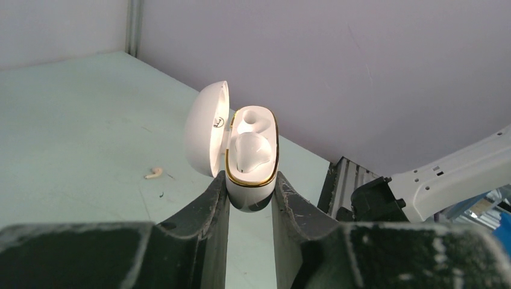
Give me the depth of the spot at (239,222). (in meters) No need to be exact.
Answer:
0.44 meters, roughly.
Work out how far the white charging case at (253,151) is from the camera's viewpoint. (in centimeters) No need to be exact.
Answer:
Approximately 10 centimeters.
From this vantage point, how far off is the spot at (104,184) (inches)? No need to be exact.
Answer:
Its depth is about 16 inches.
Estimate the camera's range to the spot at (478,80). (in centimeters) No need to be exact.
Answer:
It's roughly 54 centimeters from the lens.
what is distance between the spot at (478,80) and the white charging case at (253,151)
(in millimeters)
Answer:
roughly 654 millimeters
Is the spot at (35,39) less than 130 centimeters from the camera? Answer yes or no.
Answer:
yes
